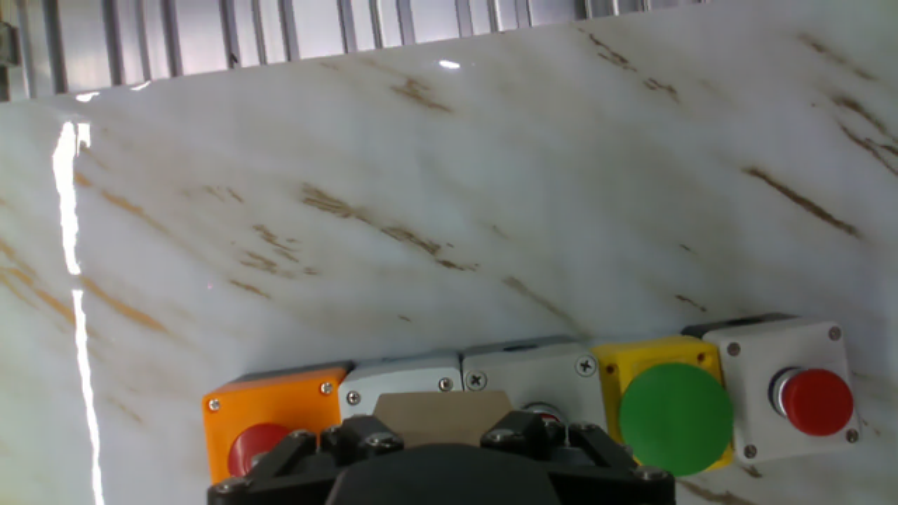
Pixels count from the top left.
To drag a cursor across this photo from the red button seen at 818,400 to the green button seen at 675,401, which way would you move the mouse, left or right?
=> Left
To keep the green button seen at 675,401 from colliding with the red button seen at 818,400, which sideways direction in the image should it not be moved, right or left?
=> Right
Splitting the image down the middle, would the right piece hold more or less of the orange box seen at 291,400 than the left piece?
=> Less
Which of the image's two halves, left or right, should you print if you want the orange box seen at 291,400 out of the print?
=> Right
